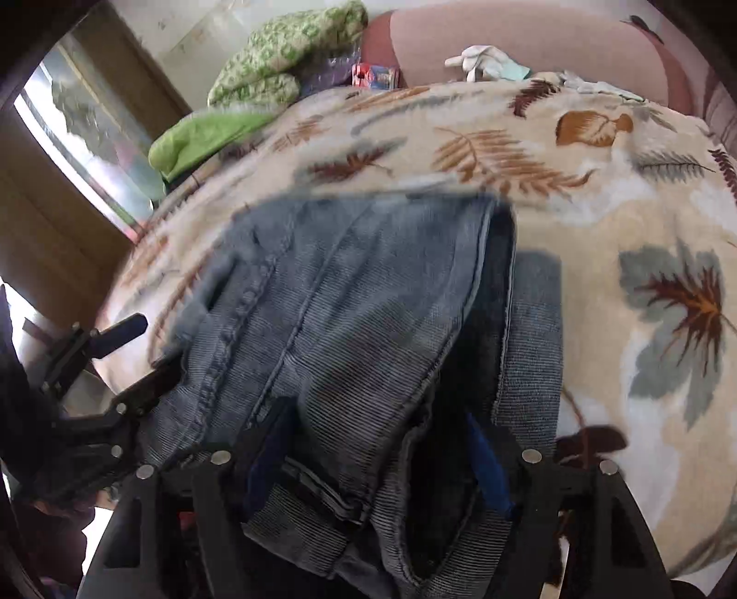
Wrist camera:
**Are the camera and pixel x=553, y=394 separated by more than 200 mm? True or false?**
false

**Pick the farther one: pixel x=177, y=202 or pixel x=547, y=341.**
pixel x=177, y=202

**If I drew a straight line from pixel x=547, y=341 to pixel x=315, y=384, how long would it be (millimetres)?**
103 mm

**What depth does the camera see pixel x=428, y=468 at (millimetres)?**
98 mm

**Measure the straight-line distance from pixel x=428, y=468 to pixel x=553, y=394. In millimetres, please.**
62 mm

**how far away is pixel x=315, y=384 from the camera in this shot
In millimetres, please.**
113 mm

